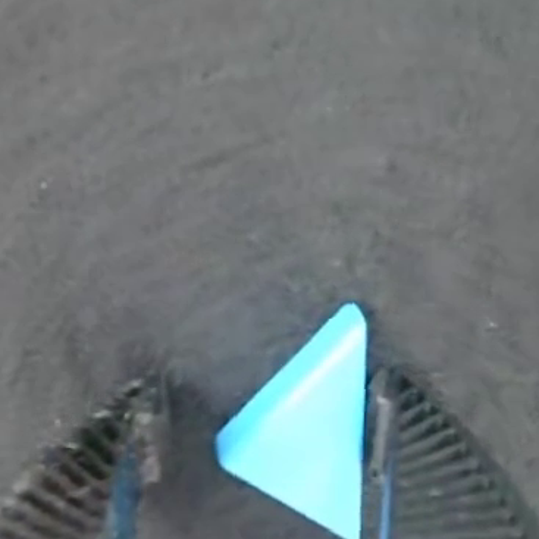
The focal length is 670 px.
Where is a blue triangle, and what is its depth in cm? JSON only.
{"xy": [291, 442], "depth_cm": 11.9}
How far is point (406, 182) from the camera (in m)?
0.104
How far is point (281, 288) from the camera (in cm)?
10.9
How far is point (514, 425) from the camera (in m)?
0.131
